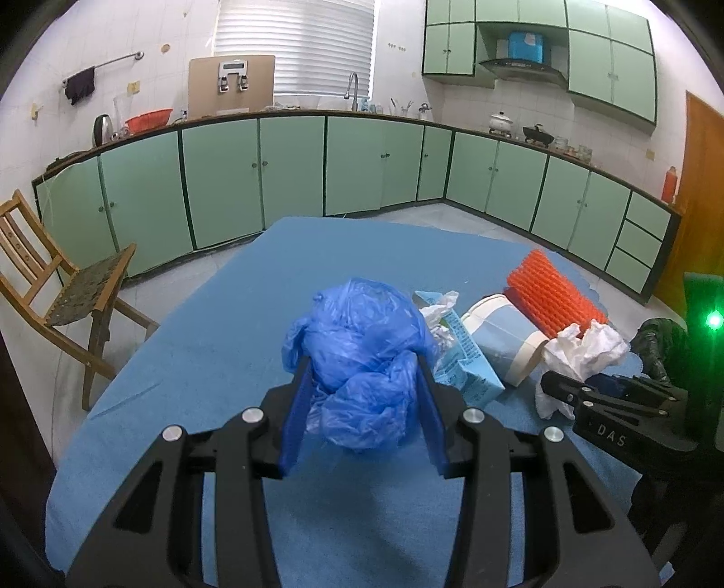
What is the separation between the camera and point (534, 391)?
0.647 feet

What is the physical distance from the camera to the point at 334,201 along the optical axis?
1.781 metres

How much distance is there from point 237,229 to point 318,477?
5.136 ft

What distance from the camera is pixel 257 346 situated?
227 mm

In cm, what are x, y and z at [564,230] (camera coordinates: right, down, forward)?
(154.4, -51.6, 170.3)

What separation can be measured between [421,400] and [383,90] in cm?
275.0

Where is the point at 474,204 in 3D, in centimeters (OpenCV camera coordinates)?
(100.1, -84.1, 229.7)

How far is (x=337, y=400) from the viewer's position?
3.96 inches

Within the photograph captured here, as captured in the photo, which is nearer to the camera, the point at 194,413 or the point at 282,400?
the point at 282,400

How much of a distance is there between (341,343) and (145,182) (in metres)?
1.456

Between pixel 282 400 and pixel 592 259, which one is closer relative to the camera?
pixel 282 400

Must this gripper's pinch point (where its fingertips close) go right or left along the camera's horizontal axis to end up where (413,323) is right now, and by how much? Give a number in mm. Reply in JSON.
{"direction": "right", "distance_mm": 22}

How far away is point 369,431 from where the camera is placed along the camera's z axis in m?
0.099

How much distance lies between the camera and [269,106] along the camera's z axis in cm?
132.8

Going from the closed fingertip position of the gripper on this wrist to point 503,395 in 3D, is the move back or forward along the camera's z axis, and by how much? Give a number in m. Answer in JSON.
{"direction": "forward", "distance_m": 0.065}

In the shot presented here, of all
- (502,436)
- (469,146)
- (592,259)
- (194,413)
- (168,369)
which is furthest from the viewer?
(469,146)

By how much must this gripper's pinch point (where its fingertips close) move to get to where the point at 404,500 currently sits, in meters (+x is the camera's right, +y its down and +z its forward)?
(0.024, 0.086, 0.001)

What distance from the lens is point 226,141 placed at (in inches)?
44.85

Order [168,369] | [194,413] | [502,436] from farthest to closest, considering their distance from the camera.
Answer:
[168,369]
[194,413]
[502,436]

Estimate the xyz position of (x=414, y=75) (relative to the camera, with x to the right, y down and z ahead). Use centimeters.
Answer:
(51.1, -226.0, 213.2)

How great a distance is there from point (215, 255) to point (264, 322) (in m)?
1.407

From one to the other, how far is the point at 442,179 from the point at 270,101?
5.525 ft

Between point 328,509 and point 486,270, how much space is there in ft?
1.144

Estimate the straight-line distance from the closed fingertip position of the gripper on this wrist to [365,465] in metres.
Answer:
0.073

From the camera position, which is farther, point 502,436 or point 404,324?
point 404,324

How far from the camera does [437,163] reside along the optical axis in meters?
2.239

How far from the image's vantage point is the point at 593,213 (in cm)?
145.4
